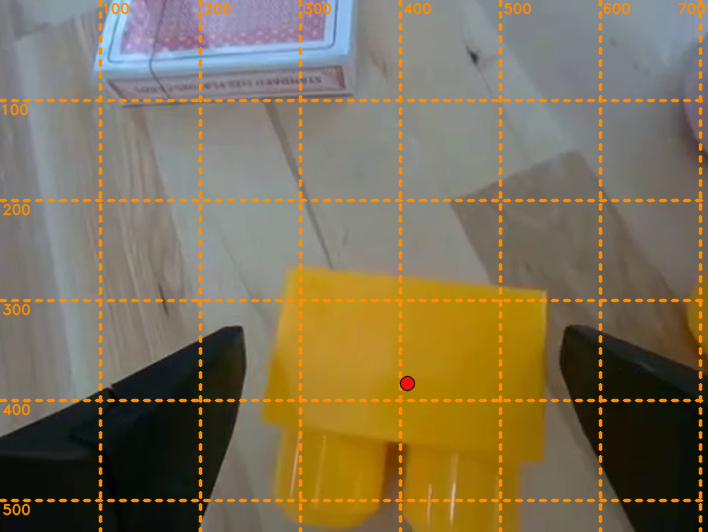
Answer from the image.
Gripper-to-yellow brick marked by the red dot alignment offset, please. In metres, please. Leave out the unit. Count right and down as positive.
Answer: -0.001, +0.007
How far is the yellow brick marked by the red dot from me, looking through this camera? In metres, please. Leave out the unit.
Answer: 0.110
